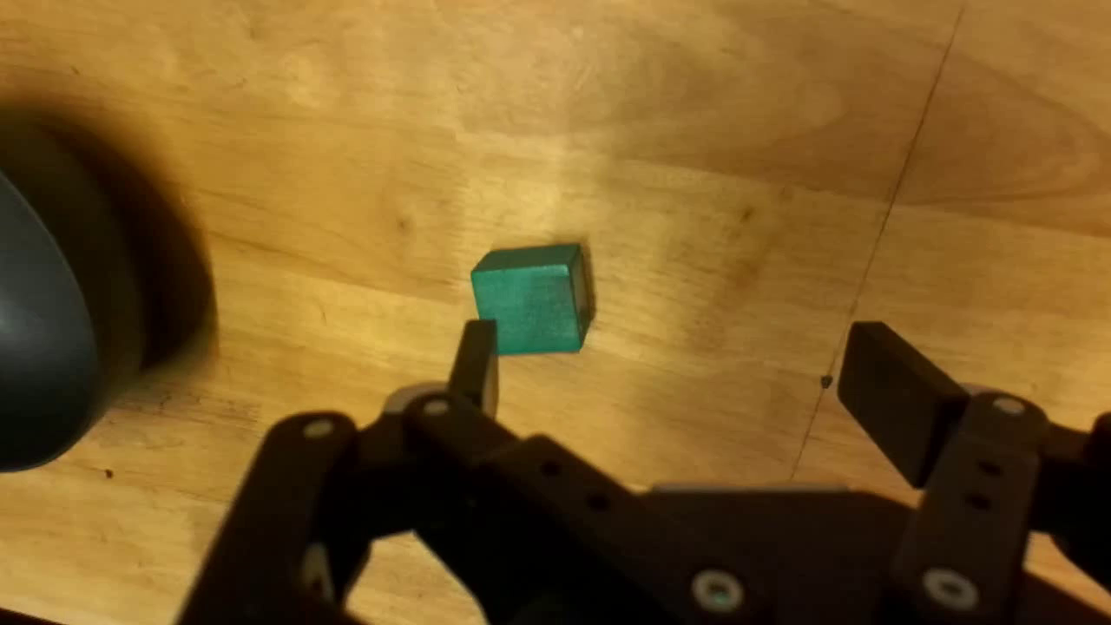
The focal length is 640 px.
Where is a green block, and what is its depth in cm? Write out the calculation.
Location: (535, 300)
Opposite edges: (526, 248), (534, 353)
Size in the image = √((534 - 526)² + (353 - 248)²) = 105 px
Physical size ≈ 4.3 cm
Distance = focal length × physical size / size in the image = 640 × 4.3 / 105 = 26.2 cm
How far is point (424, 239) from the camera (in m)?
0.284
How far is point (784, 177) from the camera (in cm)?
24.6
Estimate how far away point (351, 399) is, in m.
0.324
